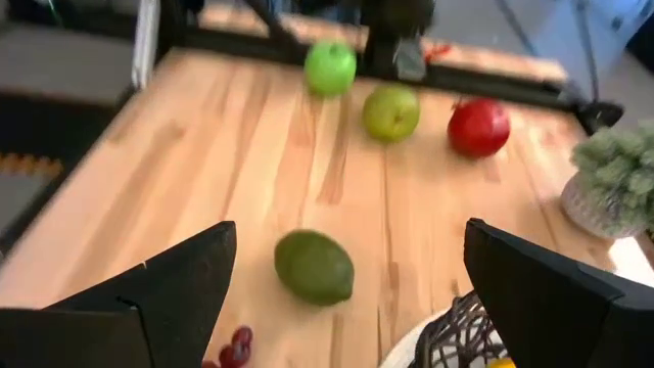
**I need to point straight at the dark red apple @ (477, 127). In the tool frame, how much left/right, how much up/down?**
19.3 centimetres to the right; 3.2 centimetres down

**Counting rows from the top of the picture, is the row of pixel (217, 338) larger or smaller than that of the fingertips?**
larger

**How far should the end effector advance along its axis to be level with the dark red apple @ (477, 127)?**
34.2 centimetres

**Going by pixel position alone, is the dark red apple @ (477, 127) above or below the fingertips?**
above

